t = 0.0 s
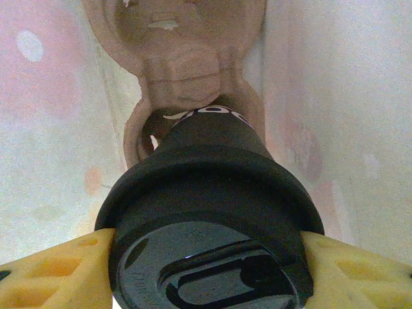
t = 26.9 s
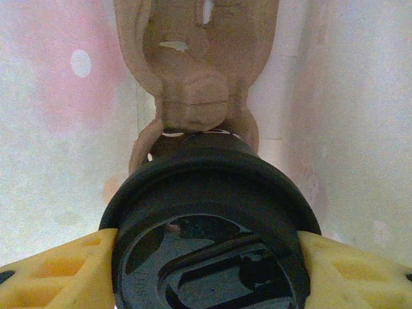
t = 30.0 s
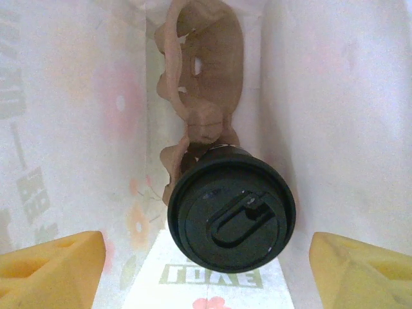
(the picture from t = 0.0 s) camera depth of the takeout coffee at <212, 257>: 75 mm.
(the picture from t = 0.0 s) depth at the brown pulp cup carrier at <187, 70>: 136 mm.
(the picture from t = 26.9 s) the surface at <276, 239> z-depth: 73 mm.
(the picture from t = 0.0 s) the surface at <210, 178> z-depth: 77 mm.
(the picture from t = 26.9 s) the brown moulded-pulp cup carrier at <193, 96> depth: 131 mm.
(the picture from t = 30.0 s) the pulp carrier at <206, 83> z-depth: 258 mm.
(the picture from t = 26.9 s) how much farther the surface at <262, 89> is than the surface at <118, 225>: 99 mm.
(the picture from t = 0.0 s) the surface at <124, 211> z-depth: 83 mm.
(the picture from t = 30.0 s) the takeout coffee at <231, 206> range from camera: 157 mm.
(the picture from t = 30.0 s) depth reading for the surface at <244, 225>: 160 mm.
